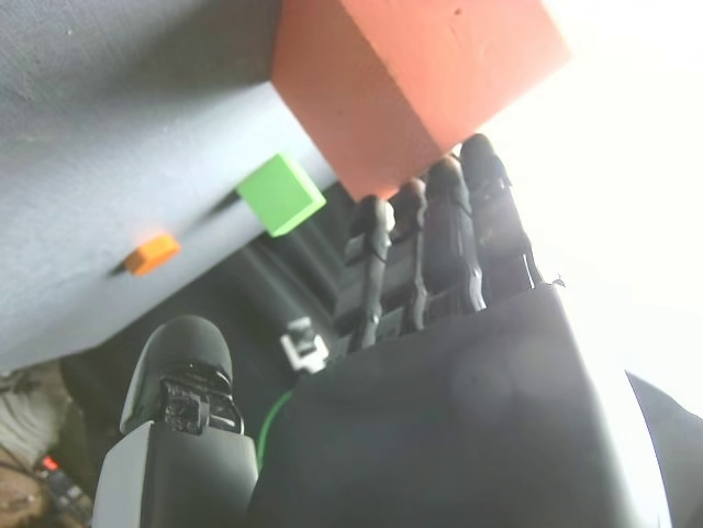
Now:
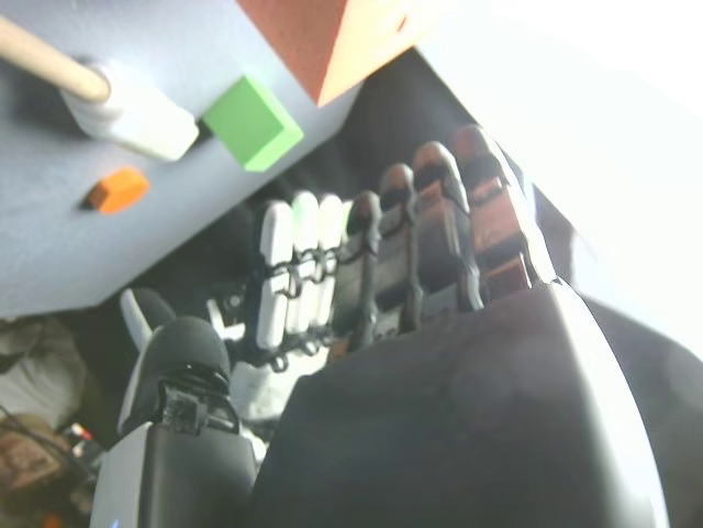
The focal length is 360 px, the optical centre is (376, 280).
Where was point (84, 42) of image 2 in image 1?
[160, 152]
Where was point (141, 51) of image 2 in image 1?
[203, 151]
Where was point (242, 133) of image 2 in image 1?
[272, 204]
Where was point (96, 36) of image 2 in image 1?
[171, 147]
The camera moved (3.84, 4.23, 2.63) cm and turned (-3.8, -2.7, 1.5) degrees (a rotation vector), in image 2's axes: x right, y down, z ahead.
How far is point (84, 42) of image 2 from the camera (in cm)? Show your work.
Same point in image 1: (160, 152)
Lens distortion: too large to triangulate
Depth by eye ~ 19.4 cm
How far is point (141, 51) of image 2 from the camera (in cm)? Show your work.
Same point in image 1: (203, 151)
Lens distortion: small
Without the rotation = (203, 151) rotated by (3.8, 2.7, -1.5) degrees = (216, 131)
Disparity in y = 131 - 51 = 80 px
Pixels from centre = 131 - 280 = -149 px
Depth = (focal length * move down - pixels from centre * move ahead) / disparity = (360 * 4.23 - (-149) * 2.63) / 80 = (1522.8 - (-391.87)) / 80 = 1914.67 / 80 = 23.9 cm
